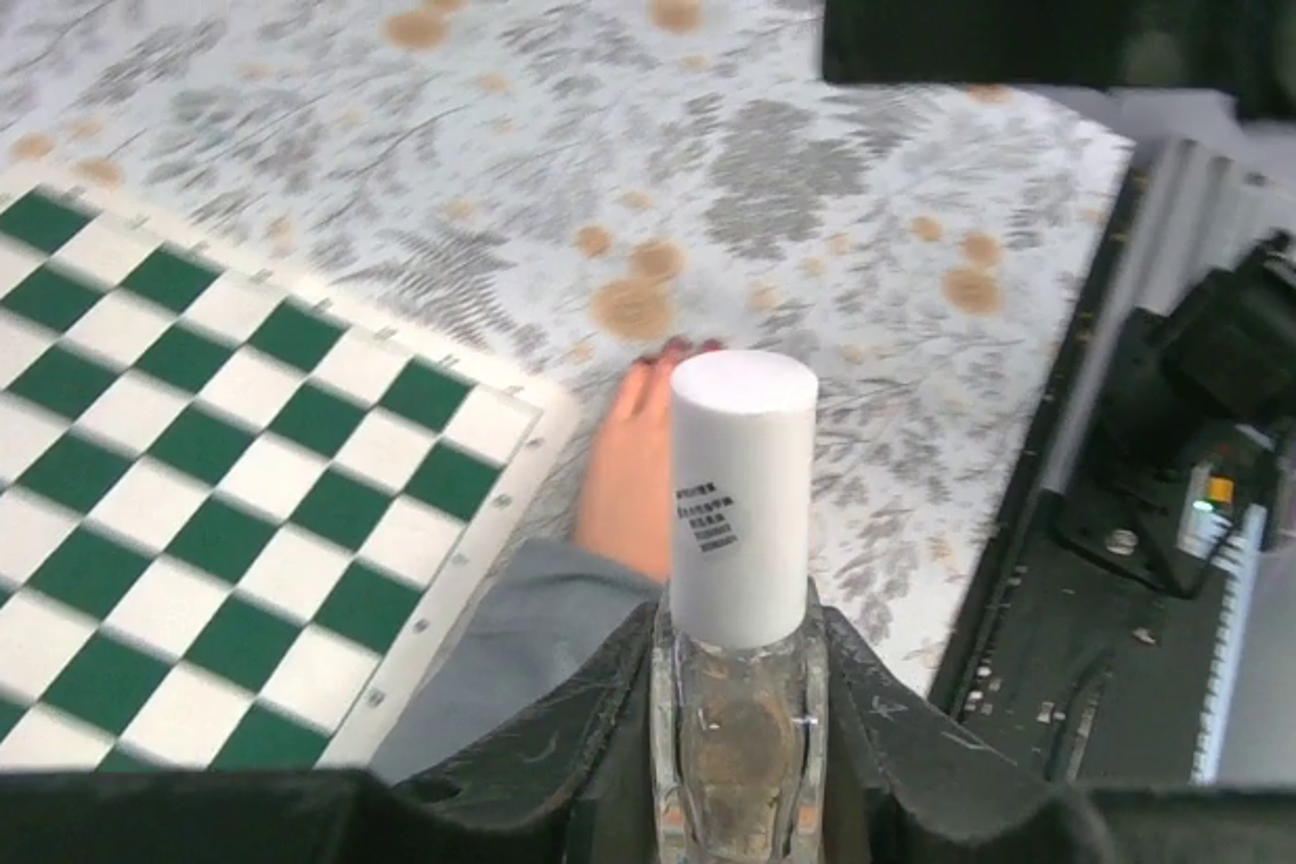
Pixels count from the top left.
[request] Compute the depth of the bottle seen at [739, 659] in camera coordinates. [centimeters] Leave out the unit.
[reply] 10.4
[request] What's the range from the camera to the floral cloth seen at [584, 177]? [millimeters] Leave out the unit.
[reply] 560
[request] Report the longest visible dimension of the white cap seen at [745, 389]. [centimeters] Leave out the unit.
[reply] 3.3
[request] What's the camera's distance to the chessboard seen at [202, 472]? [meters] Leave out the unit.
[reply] 0.421
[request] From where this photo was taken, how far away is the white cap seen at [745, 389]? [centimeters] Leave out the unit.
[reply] 9.1
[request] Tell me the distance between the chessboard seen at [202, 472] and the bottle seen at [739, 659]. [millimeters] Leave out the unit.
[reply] 410
